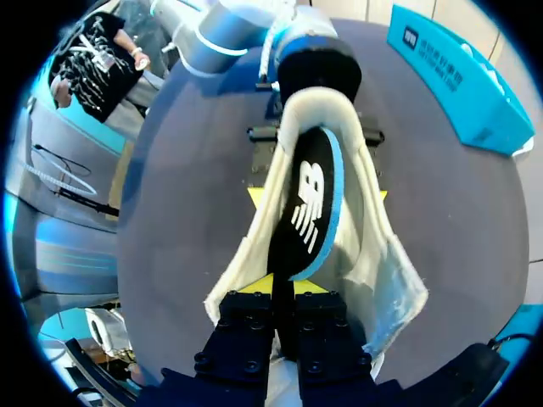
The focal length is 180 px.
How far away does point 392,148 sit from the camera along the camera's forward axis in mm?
191

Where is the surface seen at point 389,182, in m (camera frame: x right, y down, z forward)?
(0.124, -0.030, 0.182)

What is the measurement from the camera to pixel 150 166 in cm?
24.6

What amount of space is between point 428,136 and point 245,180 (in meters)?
0.274

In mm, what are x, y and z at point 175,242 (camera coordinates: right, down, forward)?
(-145, 46, 204)

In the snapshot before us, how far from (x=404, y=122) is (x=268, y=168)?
21.7cm

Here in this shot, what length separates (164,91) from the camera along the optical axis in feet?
1.027

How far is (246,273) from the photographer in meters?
0.100

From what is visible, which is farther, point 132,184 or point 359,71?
point 132,184

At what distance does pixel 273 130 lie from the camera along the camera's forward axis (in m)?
0.155

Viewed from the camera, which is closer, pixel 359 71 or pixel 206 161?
pixel 359 71

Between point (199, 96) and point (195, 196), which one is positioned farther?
point (199, 96)

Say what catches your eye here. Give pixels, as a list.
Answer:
- insole [306, 204]

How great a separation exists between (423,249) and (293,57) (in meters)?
0.229

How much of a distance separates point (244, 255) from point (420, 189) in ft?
0.696

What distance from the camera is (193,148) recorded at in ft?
0.775

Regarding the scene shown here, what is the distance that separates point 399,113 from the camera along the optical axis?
0.202m

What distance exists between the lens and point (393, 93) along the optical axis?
0.695 feet
